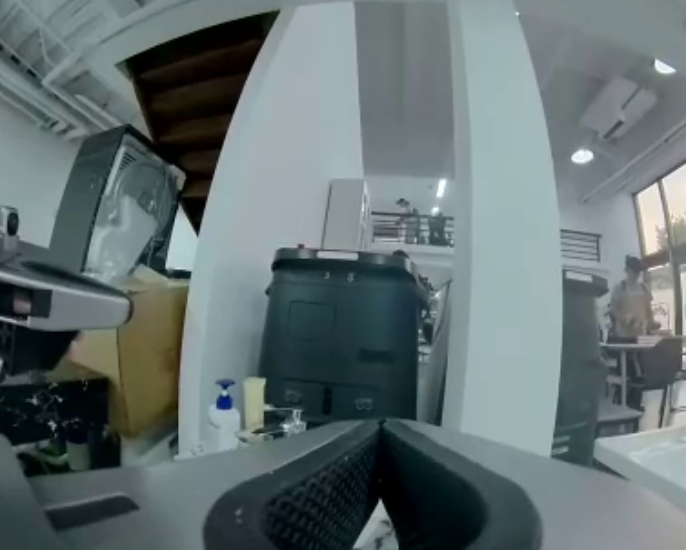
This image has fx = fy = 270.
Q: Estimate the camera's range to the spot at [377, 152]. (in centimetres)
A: I'd say 512.4 centimetres.
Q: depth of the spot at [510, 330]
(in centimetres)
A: The spot at [510, 330] sits about 48.8 centimetres away.
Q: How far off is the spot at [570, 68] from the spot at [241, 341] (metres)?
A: approx 5.789 metres
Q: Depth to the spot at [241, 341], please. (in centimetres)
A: 108.8 centimetres, roughly.
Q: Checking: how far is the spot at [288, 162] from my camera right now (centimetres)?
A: 141.7 centimetres from the camera.
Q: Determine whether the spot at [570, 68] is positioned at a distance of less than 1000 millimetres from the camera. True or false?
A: False.
